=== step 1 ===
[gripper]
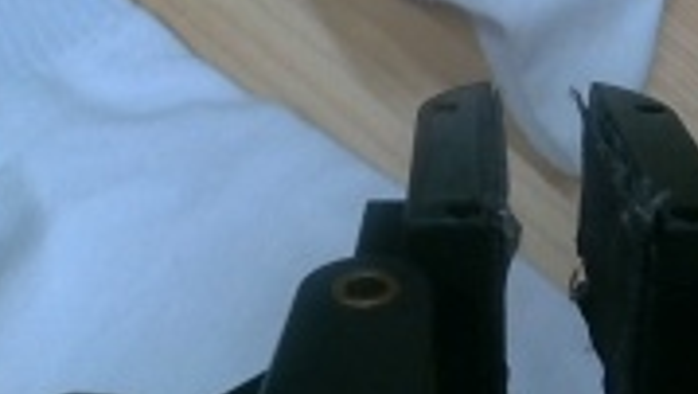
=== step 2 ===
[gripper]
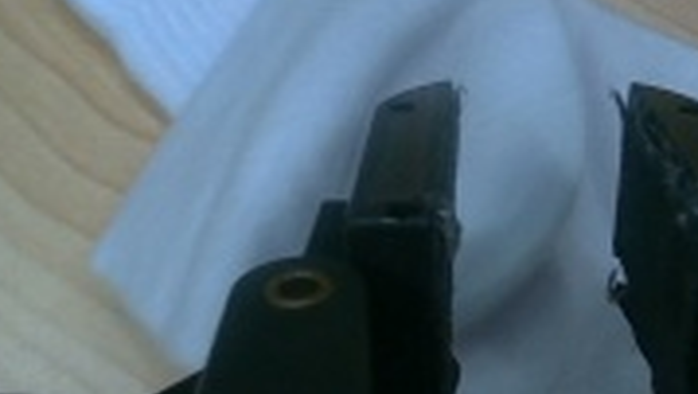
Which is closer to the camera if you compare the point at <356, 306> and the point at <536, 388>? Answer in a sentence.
Comparing the point at <356, 306> with the point at <536, 388>, the nearer to the camera is the point at <356, 306>.
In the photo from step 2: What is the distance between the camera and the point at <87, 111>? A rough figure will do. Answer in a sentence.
The distance from the camera to the point at <87, 111> comes out to 16 centimeters.
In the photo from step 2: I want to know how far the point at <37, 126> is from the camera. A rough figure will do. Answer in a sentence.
The depth of the point at <37, 126> is 16 centimeters.
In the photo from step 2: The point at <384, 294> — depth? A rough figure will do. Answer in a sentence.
From the lens, the point at <384, 294> is about 8 centimeters away.
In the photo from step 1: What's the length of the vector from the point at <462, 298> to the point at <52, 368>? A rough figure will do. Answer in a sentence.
From the point at <462, 298> to the point at <52, 368> it is 11 centimeters.
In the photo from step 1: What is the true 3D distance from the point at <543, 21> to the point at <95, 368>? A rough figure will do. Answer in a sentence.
From the point at <543, 21> to the point at <95, 368> it is 11 centimeters.
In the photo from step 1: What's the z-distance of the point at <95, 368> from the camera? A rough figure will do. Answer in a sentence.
From the look of it, the point at <95, 368> is 17 centimeters from the camera.
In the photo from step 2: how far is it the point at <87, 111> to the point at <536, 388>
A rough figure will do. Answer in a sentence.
The point at <87, 111> and the point at <536, 388> sit about 9 centimeters from each other.
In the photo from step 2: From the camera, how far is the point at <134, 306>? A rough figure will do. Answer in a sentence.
The image puts the point at <134, 306> at a depth of 14 centimeters.
